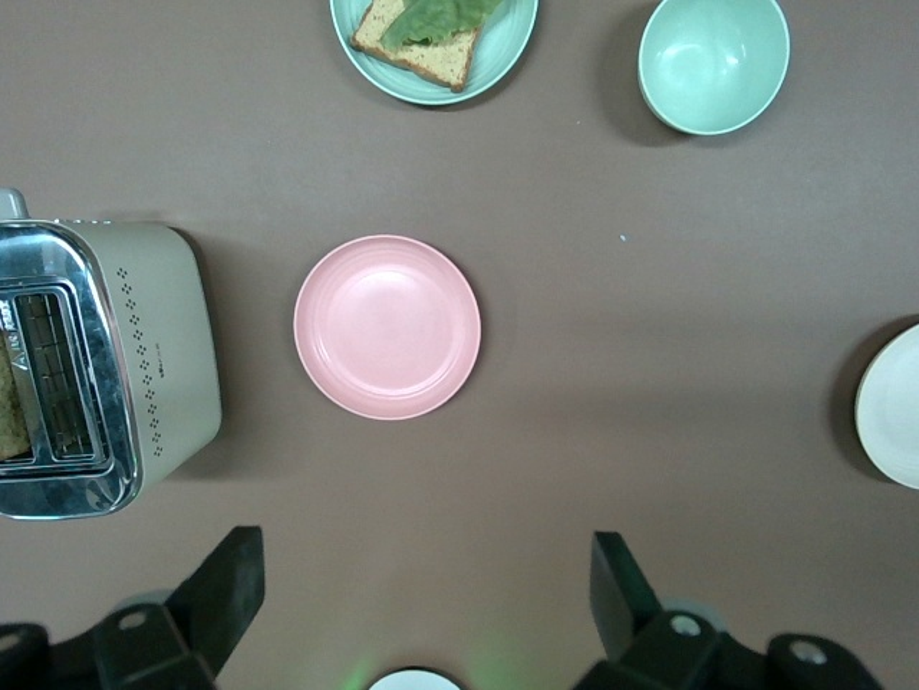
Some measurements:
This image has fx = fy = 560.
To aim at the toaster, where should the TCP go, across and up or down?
27.6 centimeters to the left and 7.1 centimeters up.
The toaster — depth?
43.9 centimeters.
